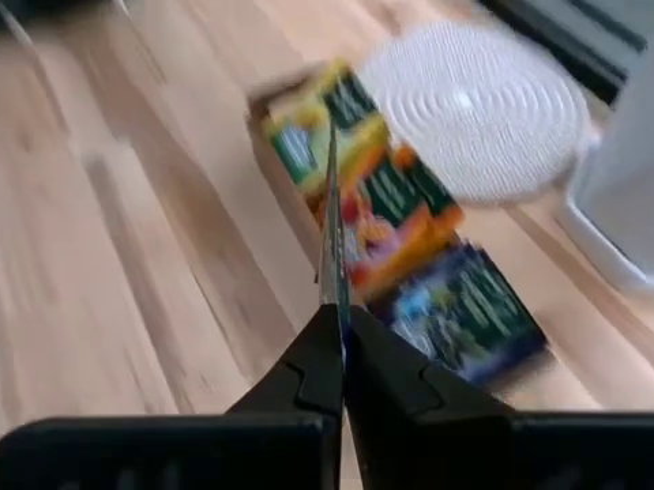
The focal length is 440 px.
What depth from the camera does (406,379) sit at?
2.68 inches

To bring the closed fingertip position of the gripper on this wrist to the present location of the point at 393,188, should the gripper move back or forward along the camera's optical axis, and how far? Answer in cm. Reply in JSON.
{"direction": "forward", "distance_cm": 14.6}

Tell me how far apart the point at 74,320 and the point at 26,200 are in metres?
0.124

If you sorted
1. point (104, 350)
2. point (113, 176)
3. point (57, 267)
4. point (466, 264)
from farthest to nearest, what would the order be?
1. point (113, 176)
2. point (57, 267)
3. point (104, 350)
4. point (466, 264)

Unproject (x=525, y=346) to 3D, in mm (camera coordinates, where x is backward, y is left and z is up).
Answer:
(-219, -96, -49)

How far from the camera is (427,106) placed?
37.6 cm

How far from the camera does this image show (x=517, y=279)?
30.8 cm

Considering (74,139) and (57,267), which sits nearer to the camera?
(57,267)

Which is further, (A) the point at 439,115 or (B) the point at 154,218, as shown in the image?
(A) the point at 439,115

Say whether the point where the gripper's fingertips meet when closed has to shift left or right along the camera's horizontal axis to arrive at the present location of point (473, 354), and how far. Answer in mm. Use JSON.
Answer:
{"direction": "right", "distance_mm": 70}

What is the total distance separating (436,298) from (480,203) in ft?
0.398

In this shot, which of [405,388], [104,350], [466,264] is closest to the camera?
[405,388]

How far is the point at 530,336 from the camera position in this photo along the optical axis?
21.9 centimetres

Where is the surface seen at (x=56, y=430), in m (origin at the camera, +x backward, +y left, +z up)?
(-0.033, 0.021, -0.015)

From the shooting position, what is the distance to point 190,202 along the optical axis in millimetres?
343

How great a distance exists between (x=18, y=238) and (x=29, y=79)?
18.8cm

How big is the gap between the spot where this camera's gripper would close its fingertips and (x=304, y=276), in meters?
0.203

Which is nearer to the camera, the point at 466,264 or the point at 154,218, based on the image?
the point at 466,264

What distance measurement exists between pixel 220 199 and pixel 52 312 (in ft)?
0.475

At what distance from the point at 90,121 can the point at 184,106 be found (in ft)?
0.282

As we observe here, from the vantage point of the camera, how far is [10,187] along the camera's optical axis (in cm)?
35.5

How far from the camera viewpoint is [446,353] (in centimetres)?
23.8

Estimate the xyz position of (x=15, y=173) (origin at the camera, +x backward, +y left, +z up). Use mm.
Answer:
(-362, 266, 61)

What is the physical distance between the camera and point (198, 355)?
285mm

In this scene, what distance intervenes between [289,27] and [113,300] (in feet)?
1.022

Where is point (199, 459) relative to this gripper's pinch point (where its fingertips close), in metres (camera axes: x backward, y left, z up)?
(0.075, 0.015, 0.001)

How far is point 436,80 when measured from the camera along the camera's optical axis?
38.9 cm
